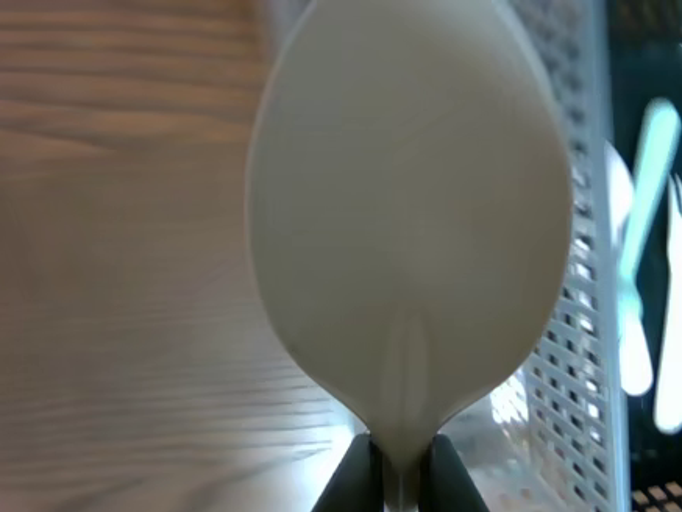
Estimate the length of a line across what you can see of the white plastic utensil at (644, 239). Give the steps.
True size: about 17.8 cm
Edge pixels: (627, 393), (660, 98)
Apparent size = sqrt((660 - 627)^2 + (393 - 98)^2) = 297 px
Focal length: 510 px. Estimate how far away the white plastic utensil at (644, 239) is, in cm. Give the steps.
Depth = focal length * true size / apparent size = 510 * 17.8 / 297 = 30.6 cm
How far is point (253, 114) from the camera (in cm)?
26.8
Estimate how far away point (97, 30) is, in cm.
25.2
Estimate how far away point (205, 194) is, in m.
0.27
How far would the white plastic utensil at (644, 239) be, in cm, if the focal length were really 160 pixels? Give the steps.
Depth = focal length * true size / apparent size = 160 * 17.8 / 297 = 9.6 cm
